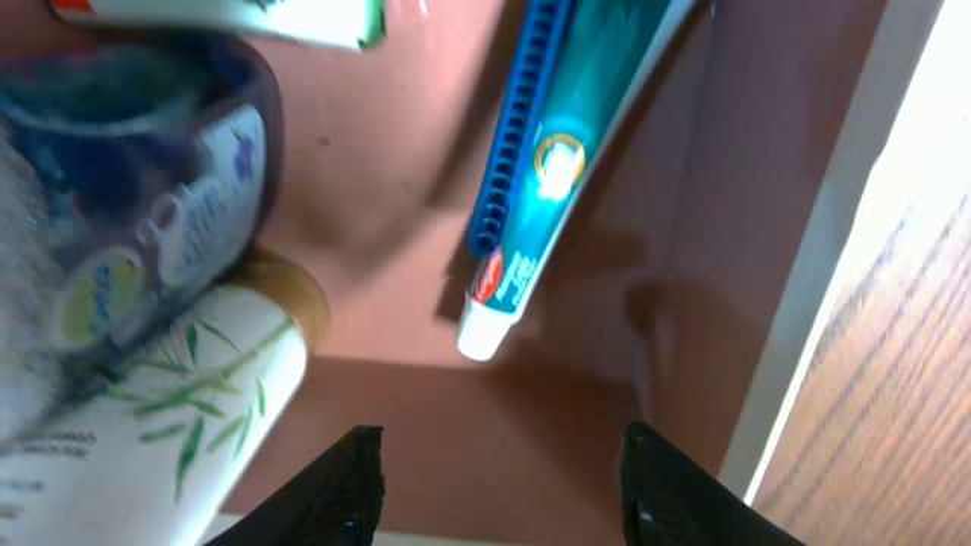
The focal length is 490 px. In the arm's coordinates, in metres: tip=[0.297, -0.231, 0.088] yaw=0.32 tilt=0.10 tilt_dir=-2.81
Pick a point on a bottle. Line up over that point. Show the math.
Bottle: at (119, 478)
Going straight down, the gripper lands at: (511, 275)
Error right in the image ≈ -0.081 m
Error up in the image ≈ -0.015 m
Image right, in the arm's axes = (cos(yaw), sin(yaw)) = (cos(0.32), sin(0.32)) = (0.949, 0.315)
Image up, in the arm's axes = (-sin(yaw), cos(yaw)) = (-0.315, 0.949)
Move = error right × image right + error up × image up = -0.081 × (0.949, 0.315) + (-0.015) × (-0.315, 0.949) = (-0.072, -0.040) m
Target = tip + move = (0.297, -0.231) + (-0.072, -0.040) = (0.225, -0.271) m
Length of the move = √((-0.072)² + (-0.040)²) = 0.082 m
Lined up to begin with (within 0.02 m)? 0.082 ≥ 0.02, so no
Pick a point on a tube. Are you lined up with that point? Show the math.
Tube: at (622, 31)
Going straight down, the gripper lands at: (511, 275)
Error right in the image ≈ 0.026 m
Error up in the image ≈ 0.073 m
Image right, in the arm's axes = (cos(yaw), sin(yaw)) = (cos(0.32), sin(0.32)) = (0.949, 0.315)
Image up, in the arm's axes = (-sin(yaw), cos(yaw)) = (-0.315, 0.949)
Move = error right × image right + error up × image up = 0.026 × (0.949, 0.315) + 0.073 × (-0.315, 0.949) = (0.002, 0.077) m
Target = tip + move = (0.297, -0.231) + (0.002, 0.077) = (0.299, -0.154) m
Length of the move = √(0.002² + 0.077²) = 0.077 m
Lined up (within 0.02 m)? 0.077 ≥ 0.02, so no
